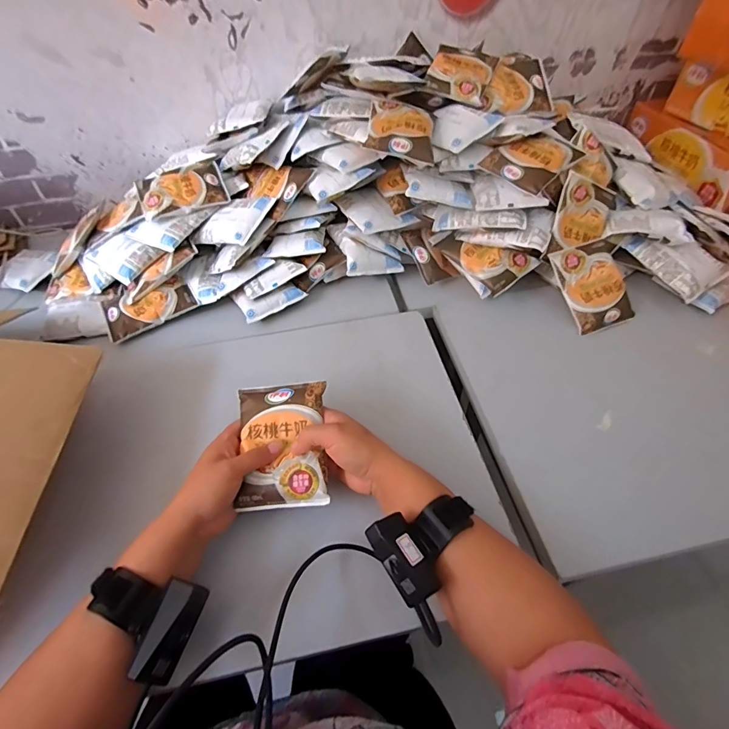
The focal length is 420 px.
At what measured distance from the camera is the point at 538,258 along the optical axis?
62.5 cm

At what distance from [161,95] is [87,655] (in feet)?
2.629

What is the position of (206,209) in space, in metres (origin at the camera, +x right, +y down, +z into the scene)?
(-0.253, -0.247, 0.668)

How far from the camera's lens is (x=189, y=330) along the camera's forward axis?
2.035 ft

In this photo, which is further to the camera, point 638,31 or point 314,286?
point 638,31

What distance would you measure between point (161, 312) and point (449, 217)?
45.1 centimetres

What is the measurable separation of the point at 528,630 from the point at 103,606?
34.0 cm

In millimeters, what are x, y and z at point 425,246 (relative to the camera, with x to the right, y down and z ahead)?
(97, -187, 666)

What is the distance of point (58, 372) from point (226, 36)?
587mm

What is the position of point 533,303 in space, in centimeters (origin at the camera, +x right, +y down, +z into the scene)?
(25.8, -9.4, 64.2)

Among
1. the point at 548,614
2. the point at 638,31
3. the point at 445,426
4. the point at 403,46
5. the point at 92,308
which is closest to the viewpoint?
the point at 548,614

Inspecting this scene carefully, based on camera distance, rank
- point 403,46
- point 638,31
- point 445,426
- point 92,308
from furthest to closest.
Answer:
point 638,31, point 403,46, point 92,308, point 445,426

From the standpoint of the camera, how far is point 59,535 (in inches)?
18.69

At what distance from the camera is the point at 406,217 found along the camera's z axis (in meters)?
0.652

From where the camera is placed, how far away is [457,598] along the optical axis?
351 millimetres

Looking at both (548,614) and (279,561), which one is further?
(279,561)

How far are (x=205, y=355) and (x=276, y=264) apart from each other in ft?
0.568

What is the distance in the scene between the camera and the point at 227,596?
15.50 inches

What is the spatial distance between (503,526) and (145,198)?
678 millimetres

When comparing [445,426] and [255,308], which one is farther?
[255,308]

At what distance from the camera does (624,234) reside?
64.5 cm

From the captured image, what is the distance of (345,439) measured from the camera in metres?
0.409

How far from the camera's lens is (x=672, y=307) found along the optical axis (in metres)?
0.635
